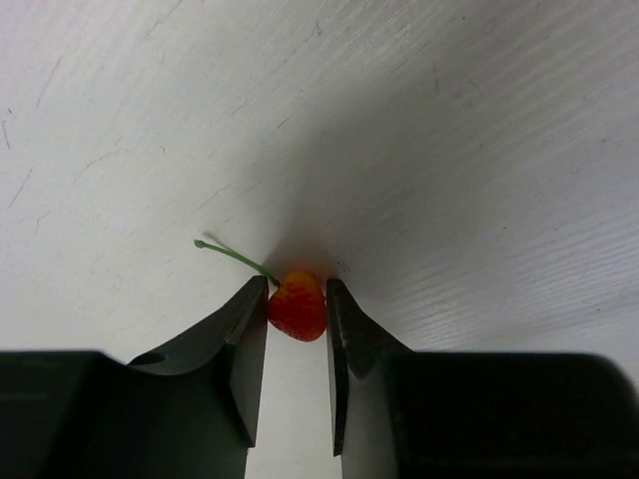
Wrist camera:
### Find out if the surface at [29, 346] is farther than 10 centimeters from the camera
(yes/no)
Yes.

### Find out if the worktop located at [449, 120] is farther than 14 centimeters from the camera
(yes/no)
No.

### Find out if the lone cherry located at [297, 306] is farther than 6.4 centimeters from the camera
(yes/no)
Yes.

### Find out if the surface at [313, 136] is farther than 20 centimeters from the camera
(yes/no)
No.

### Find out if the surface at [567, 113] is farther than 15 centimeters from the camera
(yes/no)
No.

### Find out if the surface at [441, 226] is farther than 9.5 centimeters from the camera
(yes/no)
Yes.

